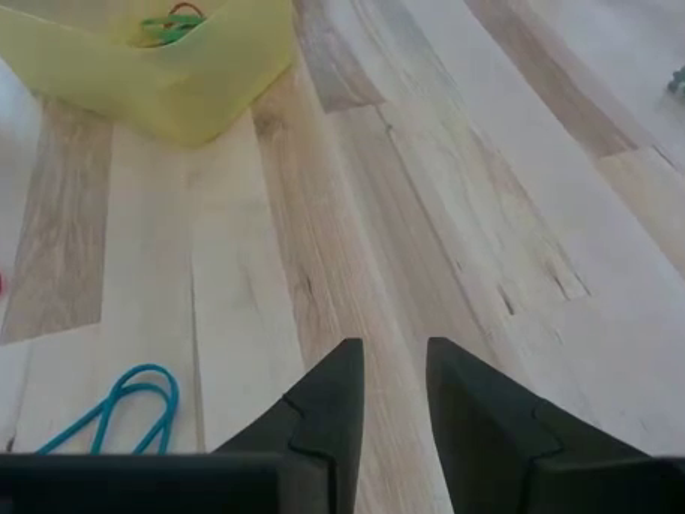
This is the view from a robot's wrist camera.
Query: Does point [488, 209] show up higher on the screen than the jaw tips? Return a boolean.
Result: True
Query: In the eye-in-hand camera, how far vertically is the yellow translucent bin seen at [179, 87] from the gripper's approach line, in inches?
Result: up 2
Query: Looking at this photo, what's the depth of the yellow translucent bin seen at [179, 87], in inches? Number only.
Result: 11
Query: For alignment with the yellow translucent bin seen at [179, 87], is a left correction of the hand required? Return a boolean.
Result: True
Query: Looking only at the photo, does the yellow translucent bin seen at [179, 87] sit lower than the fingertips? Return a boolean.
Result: False
